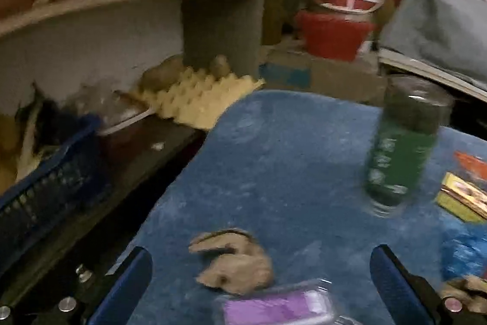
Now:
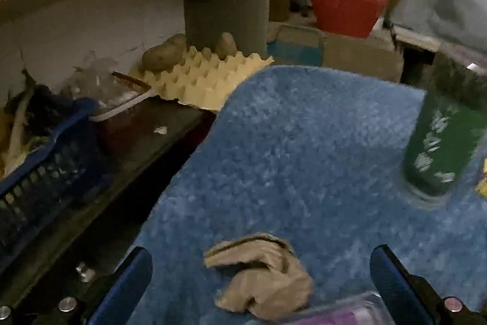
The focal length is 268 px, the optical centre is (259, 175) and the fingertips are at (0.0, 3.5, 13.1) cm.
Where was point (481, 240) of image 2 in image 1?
[434, 244]
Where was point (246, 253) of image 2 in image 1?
[220, 241]
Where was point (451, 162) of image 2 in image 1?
[401, 176]
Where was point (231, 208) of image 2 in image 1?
[214, 212]
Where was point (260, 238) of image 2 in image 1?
[231, 231]
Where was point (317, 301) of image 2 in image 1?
[277, 283]
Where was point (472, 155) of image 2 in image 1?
[424, 170]
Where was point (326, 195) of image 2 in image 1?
[293, 204]
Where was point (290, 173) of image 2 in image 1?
[265, 185]
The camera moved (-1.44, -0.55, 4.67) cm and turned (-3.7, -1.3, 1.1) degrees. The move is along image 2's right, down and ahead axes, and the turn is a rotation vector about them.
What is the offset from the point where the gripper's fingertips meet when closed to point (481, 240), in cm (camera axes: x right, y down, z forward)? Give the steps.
Match in image 1: (434, 244)
Lens distortion: too large to triangulate
Estimated depth ≈ 16.6 cm
Right of the camera ≈ 19.1 cm
Down from the camera ≈ 5.6 cm
Offset = (right, down, depth) - fingertips = (19.1, 5.6, 16.6) - (0.0, 3.5, 13.1) = (19.1, 2.1, 3.5) cm
Would closing now pinch that exact spot? no
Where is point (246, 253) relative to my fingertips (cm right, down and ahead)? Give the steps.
Match in image 1: (220, 241)
Lens distortion: small
Without the rotation = (220, 241) rotated by (3.7, 1.3, -1.1) degrees = (228, 223)
Disparity in y = 223 - 253 = -30 px
Pixels from centre = 223 - 175 = 48 px
Depth = (focal length · move down - pixels from centre · move ahead) / disparity = (268 · (-0.55) - 48 · 4.67) / (-30) = (-147.4 - 224.16) / (-30) = -371.56 / (-30) = 12.4 cm
Right of the camera = (x - centre x) · depth / focal length = (246 - 259) · 12.4 / 268 = -0.6 cm
Down from the camera = (y - centre y) · depth / focal length = (253 - 175) · 12.4 / 268 = 3.6 cm
Offset = (right, down, depth) - fingertips = (-0.6, 3.6, 12.4) - (0.0, 3.5, 13.1) = (-0.6, 0.1, -0.7) cm
Would closing now pinch that exact spot? yes
